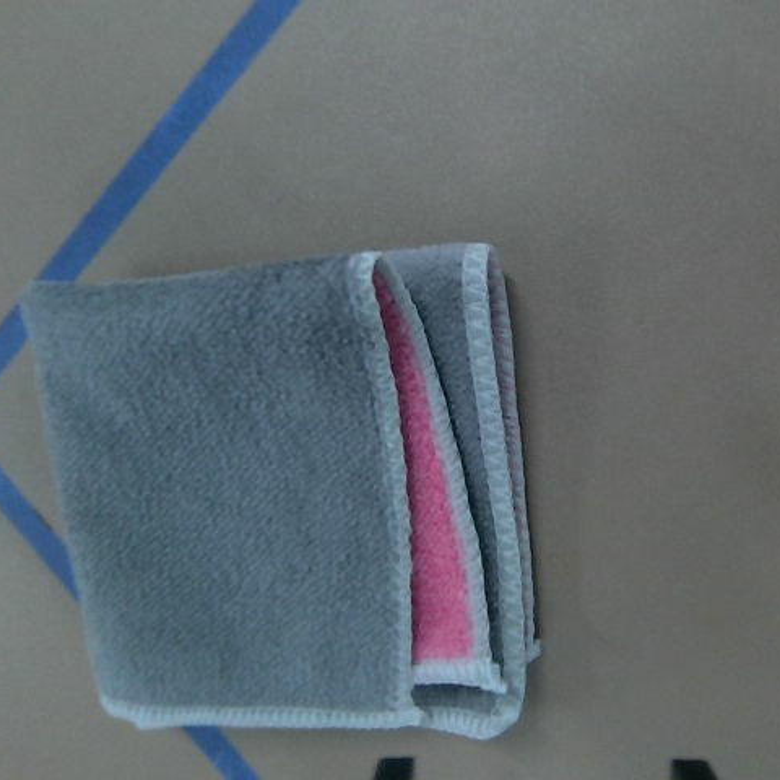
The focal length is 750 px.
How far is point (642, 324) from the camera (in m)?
0.201
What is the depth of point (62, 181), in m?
0.235
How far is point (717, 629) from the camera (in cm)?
20.5
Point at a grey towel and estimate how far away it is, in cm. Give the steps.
Position in the image: (285, 439)
Endpoints: (262, 266), (301, 727)
Size in the image = sqrt((301 - 262)**2 + (727 - 266)**2) = 463 px
True size ~ 13.1 cm
Distance from the camera = focal length * true size / size in the image = 750 * 13.1 / 463 = 21.2 cm
